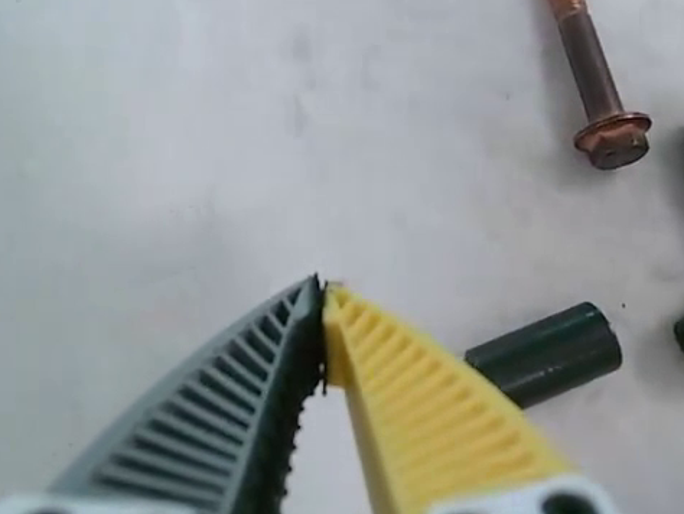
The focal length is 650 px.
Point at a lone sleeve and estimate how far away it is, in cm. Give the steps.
Location: (544, 353)
Opposite edges: (531, 325), (559, 392)
Apparent size = √((559 - 531)² + (392 - 325)²) = 73 px
Actual size ≈ 1.9 cm
Distance = focal length · actual size / apparent size = 650 · 1.9 / 73 = 16.9 cm
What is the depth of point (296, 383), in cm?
11.1
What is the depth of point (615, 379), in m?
0.180
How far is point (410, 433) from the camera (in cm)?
9.4
